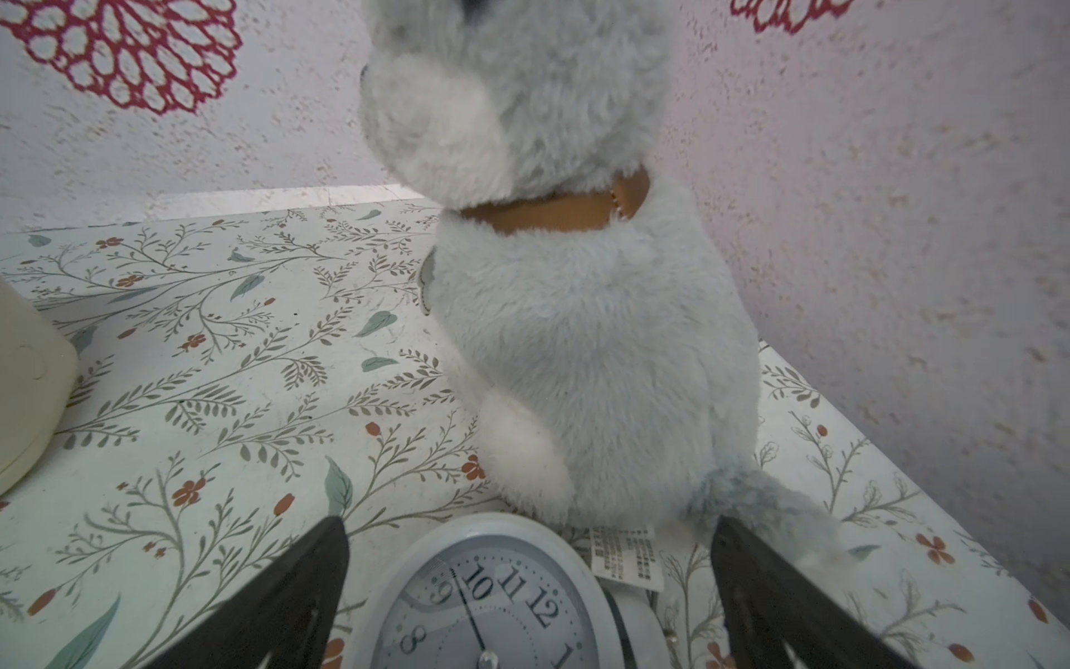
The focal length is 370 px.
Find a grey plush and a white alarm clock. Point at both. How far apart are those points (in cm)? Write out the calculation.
Grey plush: at (578, 347), depth ≈ 12.8 cm
White alarm clock: at (492, 597), depth ≈ 12.7 cm
Offset in the image plane ≈ 8.4 cm
Depth offset = 12.8 - 12.7 = 0.1 cm
Distance = √(offset in the image plane² + depth offset²) = √(8.4² + 0.1²) = 8.4 cm
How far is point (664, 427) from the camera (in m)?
0.132
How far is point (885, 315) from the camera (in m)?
0.234
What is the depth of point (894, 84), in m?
0.216
